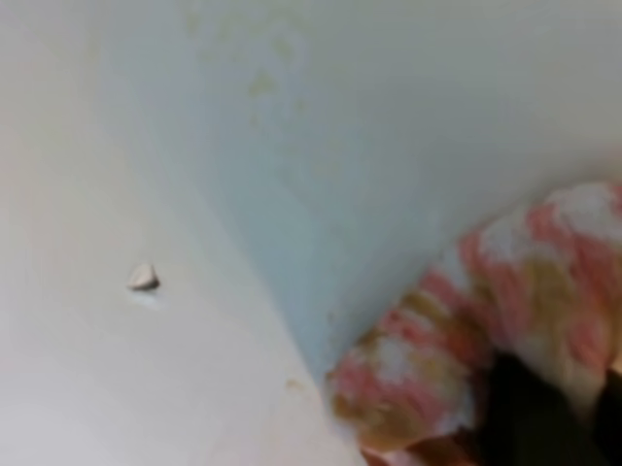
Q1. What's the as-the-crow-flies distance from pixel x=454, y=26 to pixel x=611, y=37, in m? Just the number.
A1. 0.029

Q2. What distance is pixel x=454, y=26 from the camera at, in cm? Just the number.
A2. 10.7

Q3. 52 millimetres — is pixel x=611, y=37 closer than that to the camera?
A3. No.

